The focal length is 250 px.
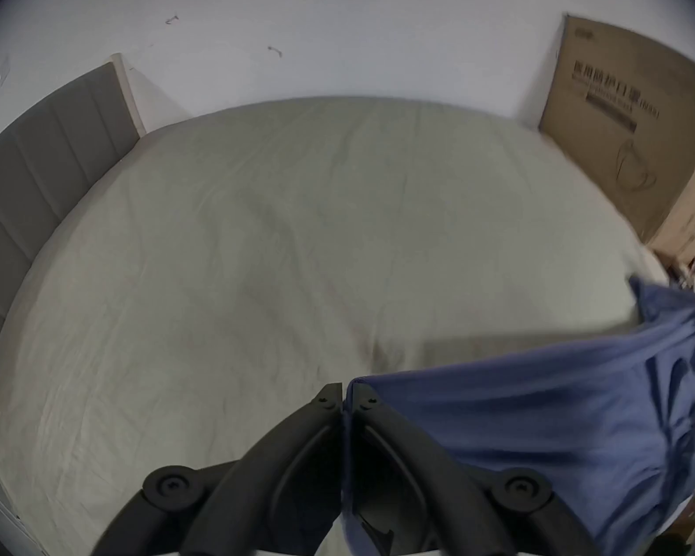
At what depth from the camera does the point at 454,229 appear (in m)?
0.270

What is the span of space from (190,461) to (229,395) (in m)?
0.068

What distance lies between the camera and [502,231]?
0.272 m

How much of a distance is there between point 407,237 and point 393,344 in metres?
0.121

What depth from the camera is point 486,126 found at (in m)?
0.524

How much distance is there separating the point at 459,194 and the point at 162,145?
2.476 feet

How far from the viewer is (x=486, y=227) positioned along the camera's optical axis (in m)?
0.274

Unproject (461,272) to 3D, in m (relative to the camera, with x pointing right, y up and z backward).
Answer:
(0.114, 0.006, -0.234)

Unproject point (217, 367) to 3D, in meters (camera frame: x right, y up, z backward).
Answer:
(-0.107, -0.073, -0.179)

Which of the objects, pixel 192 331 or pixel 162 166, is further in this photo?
pixel 162 166

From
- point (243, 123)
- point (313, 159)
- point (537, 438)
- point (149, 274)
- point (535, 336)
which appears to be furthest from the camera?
point (243, 123)

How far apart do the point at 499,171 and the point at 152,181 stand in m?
0.661

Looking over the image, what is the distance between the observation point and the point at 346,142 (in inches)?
15.93

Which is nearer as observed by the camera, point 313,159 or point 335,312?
point 335,312

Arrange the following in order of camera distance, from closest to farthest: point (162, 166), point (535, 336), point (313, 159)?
point (535, 336) < point (313, 159) < point (162, 166)

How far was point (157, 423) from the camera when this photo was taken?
0.477ft

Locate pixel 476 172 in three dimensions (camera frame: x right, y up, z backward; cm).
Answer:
(21.2, 17.4, -35.4)

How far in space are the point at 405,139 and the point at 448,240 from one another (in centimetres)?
27.5

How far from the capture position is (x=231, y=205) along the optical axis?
0.301 metres

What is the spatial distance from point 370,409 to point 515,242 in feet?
0.923

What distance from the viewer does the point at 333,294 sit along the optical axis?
22.0cm

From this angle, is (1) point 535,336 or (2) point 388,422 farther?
(1) point 535,336

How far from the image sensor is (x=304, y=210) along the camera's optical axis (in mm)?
288
